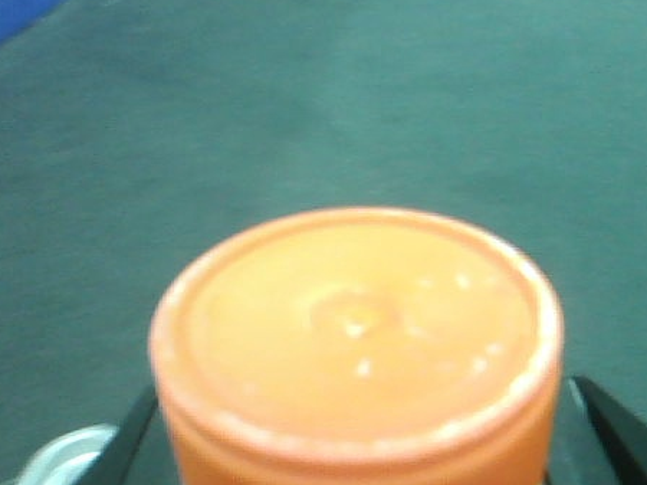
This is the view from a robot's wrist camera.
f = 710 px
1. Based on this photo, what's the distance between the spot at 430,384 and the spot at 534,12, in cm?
60.0
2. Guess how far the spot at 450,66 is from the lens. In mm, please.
533
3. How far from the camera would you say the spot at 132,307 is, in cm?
34.3
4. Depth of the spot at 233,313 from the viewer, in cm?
8.4
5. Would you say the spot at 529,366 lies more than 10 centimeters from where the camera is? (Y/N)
N.
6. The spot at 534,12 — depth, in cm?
60.7
